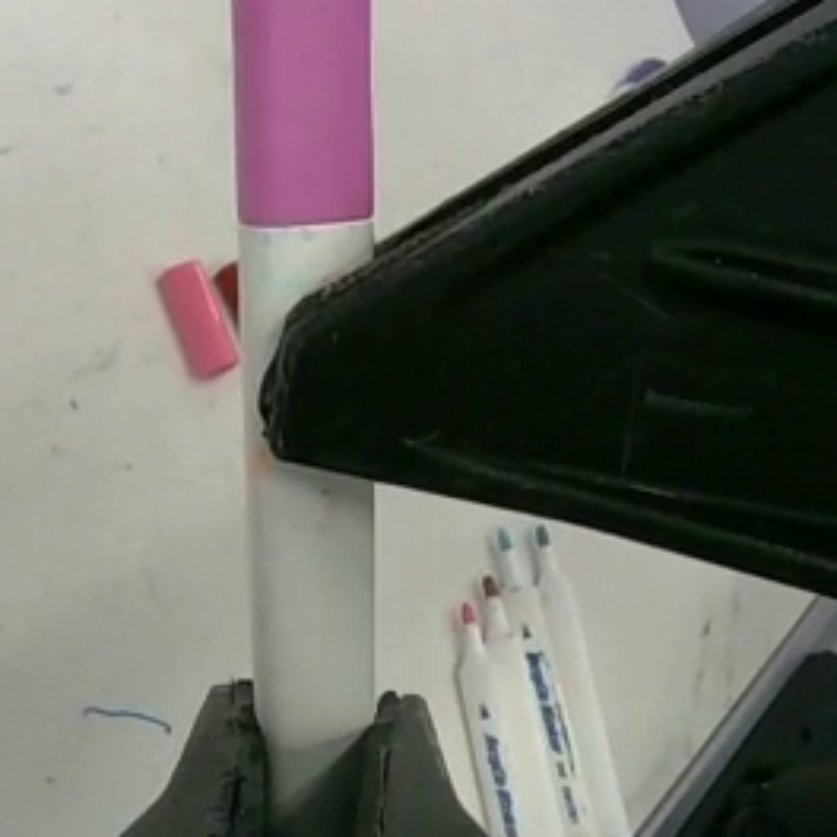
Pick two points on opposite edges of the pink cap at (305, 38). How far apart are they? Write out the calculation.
True size: about 1.1 cm
Edge pixels: (231, 40), (367, 38)
Size in pixels = sqrt((367 - 231)^2 + (40 - 38)^2) = 136 px
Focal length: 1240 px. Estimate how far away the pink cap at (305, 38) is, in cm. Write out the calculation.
Depth = focal length * true size / size in pixels = 1240 * 1.1 / 136 = 10.0 cm
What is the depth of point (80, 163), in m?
0.325
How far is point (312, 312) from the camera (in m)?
0.105
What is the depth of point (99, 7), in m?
0.342
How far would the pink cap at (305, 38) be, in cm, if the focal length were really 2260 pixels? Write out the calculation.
Depth = focal length * true size / size in pixels = 2260 * 1.1 / 136 = 18.3 cm
